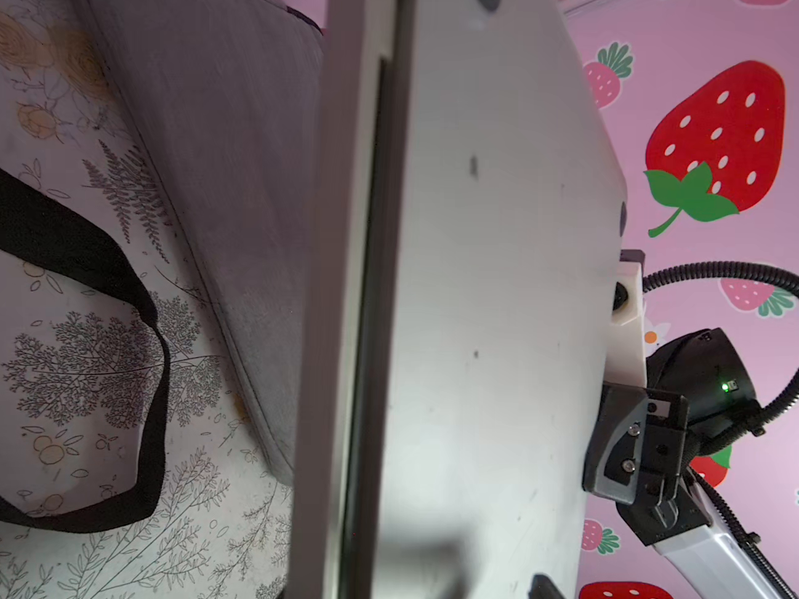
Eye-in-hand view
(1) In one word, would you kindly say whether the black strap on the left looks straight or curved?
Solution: Curved
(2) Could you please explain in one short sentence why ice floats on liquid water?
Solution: Ice floats because it is less dense than liquid water.
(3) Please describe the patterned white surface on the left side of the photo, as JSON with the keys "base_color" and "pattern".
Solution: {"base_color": "white", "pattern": "floral and leafy"}
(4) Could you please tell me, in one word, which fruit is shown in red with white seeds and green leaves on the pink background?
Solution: Strawberry
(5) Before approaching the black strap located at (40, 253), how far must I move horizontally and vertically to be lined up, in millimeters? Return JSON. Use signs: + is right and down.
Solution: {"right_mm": -209, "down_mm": -33}
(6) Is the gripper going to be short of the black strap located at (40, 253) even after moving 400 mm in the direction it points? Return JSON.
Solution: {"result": false}
